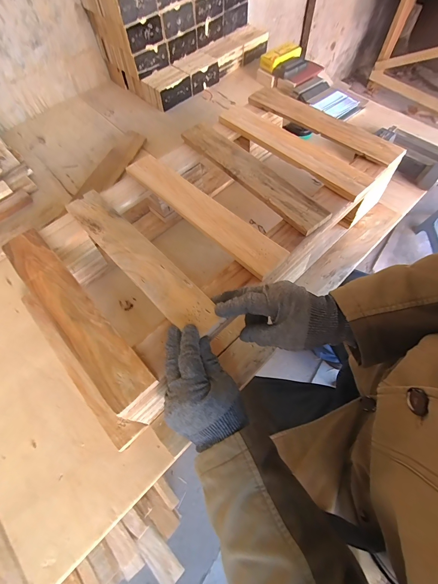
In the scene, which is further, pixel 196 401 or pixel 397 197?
pixel 397 197

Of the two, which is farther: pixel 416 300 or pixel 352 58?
pixel 352 58

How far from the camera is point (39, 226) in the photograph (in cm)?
60.8

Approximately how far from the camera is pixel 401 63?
1571 millimetres

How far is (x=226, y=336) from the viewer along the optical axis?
47.8 centimetres

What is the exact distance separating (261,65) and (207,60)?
0.537 ft

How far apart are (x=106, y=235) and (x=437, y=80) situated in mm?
2308

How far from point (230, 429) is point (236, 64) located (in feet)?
3.454

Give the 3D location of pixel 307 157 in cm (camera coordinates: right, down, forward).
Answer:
(16.7, -25.6, 51.9)

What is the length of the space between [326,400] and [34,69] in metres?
1.090

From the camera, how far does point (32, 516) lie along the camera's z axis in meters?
0.375

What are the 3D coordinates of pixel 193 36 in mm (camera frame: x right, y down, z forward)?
(-76, -753, 808)

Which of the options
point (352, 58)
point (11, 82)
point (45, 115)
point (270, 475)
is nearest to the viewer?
point (270, 475)

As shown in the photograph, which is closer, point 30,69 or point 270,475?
point 270,475

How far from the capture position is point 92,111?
32.34 inches

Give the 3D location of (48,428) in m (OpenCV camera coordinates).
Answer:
(-0.266, 0.213, 0.428)

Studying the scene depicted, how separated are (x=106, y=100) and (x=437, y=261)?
974 millimetres

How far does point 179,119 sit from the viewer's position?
805 millimetres

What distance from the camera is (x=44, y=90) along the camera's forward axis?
2.608 feet

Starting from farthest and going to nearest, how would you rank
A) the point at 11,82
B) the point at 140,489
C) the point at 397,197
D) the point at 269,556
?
the point at 11,82 → the point at 397,197 → the point at 140,489 → the point at 269,556

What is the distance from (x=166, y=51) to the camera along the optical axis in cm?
78.3

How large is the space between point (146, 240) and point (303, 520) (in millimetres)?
401

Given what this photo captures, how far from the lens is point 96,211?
47.0cm
